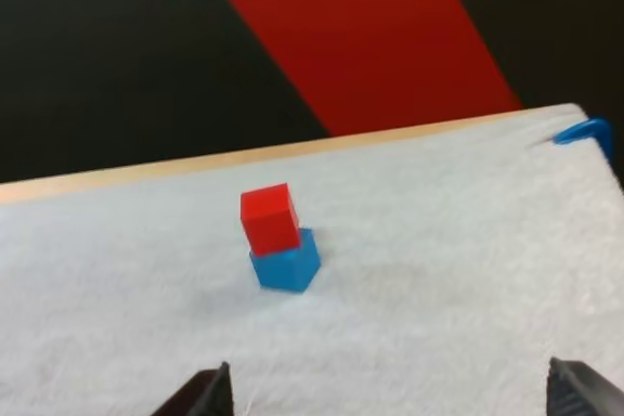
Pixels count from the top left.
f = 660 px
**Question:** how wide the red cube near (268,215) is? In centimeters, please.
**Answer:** 4.1 centimeters

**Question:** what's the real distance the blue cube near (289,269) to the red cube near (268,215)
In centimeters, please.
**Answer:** 5.1 centimeters

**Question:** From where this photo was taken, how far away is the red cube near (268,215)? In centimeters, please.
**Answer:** 50.0 centimeters

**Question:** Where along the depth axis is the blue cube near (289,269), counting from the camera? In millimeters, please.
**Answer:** 524 millimeters

